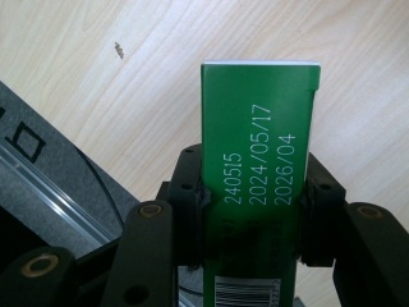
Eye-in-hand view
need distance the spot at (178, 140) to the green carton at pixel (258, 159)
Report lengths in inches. Around 8.2 inches.
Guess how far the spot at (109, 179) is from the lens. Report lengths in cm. It's about 104.6 centimeters away.
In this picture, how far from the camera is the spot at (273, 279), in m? Maybe 0.087 meters.
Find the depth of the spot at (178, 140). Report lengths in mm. It's roughly 281 millimeters from the lens.
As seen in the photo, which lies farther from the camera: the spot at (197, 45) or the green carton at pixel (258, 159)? The spot at (197, 45) lies farther out.
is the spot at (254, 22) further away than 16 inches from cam no
